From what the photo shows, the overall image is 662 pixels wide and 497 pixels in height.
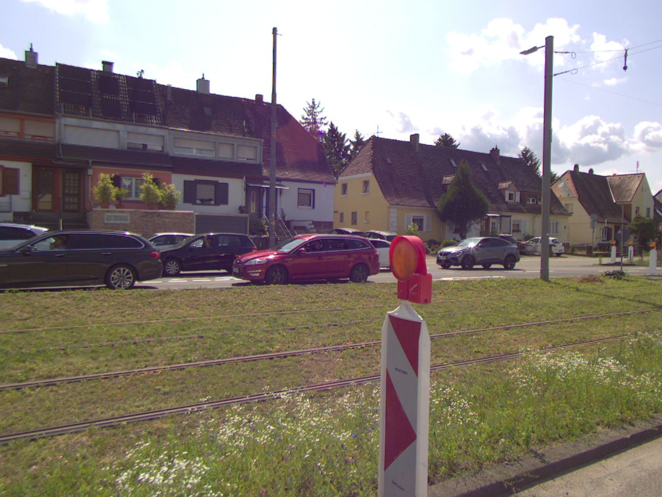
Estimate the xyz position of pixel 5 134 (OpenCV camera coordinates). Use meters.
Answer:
(-17.32, -5.83, 25.33)

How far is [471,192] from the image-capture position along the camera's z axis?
124 feet

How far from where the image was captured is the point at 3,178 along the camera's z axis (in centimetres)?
2483

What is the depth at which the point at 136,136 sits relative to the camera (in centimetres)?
2881

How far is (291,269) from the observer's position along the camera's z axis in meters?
14.0

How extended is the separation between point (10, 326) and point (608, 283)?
17267mm

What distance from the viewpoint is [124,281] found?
11.8 m

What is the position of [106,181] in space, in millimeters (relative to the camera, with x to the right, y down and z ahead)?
(-10922, -3112, 23203)

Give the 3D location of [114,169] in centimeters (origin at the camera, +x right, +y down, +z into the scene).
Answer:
(-1249, -437, 2759)

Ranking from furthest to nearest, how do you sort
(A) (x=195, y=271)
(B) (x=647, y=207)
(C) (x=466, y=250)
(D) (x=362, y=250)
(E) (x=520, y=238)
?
(B) (x=647, y=207) → (E) (x=520, y=238) → (C) (x=466, y=250) → (A) (x=195, y=271) → (D) (x=362, y=250)

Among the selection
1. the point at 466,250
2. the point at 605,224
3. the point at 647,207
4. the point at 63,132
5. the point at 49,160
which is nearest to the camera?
the point at 466,250

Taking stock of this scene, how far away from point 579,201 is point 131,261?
177 ft

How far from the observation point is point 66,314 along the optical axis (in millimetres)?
8635

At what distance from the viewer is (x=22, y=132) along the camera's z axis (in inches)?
1015

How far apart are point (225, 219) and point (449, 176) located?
23403 millimetres

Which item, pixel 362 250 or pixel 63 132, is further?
pixel 63 132

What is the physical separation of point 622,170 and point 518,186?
922 inches

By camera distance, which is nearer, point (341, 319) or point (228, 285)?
point (341, 319)

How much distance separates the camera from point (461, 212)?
37624 mm

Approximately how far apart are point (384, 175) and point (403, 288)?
37.9m

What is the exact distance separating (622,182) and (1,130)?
210ft

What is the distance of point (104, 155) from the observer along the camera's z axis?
26945 millimetres

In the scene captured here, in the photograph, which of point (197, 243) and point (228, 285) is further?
point (197, 243)
